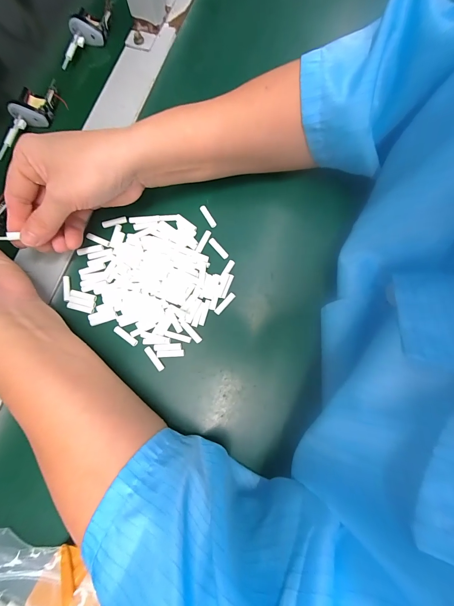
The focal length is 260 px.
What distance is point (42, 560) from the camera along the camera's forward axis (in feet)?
0.603

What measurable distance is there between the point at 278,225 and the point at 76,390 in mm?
214

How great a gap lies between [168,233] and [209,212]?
4.3cm

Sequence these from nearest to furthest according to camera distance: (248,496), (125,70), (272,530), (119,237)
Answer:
(272,530)
(248,496)
(119,237)
(125,70)

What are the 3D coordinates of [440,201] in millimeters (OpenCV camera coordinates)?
(134, -64, 165)

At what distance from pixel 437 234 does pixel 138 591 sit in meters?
0.250

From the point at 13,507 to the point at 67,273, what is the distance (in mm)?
187

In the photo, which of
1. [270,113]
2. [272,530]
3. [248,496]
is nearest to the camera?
[272,530]

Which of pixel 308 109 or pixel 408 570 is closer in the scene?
pixel 408 570

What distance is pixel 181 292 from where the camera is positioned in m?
0.231

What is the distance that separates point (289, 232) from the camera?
0.825 ft

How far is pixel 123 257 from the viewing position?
0.780 ft

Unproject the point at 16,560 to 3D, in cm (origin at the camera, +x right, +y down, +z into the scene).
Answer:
(-14.6, 17.8, 18.2)

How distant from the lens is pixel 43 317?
0.192m

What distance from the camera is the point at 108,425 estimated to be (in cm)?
16.1

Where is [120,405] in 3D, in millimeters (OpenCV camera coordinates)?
(-72, 69, 178)

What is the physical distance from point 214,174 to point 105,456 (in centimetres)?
22.6

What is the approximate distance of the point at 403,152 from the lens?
17.9cm

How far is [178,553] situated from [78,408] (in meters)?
0.094

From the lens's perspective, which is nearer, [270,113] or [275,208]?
[270,113]

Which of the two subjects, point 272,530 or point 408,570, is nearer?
point 408,570

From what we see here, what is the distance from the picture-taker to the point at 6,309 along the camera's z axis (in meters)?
0.177

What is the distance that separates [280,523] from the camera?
12.7 centimetres
